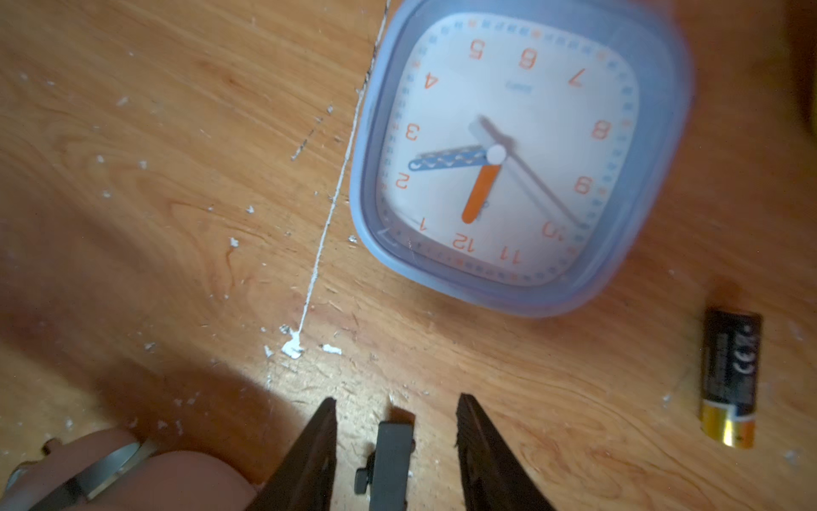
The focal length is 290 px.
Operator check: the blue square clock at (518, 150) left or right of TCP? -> right
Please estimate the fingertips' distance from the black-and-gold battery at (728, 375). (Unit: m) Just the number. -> 0.133
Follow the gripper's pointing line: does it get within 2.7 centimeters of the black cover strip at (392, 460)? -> No.
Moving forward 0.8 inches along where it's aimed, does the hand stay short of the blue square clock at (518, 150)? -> Yes.
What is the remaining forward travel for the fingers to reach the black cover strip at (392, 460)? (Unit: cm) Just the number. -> 1.8
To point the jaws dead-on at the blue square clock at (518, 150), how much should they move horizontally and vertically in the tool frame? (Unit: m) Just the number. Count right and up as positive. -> 0.039, 0.073
